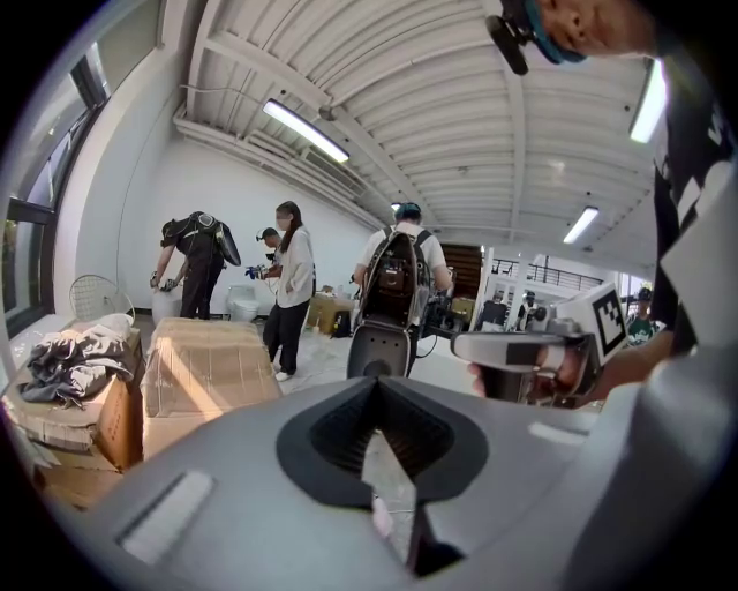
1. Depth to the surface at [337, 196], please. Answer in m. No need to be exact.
2.81 m.
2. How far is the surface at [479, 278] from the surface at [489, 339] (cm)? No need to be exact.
479 cm.
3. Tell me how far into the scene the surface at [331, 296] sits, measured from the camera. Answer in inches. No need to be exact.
119 in.
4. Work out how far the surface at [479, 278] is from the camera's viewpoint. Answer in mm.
4082 mm.
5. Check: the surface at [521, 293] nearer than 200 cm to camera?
Nope.
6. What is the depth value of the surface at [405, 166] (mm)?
2169 mm.
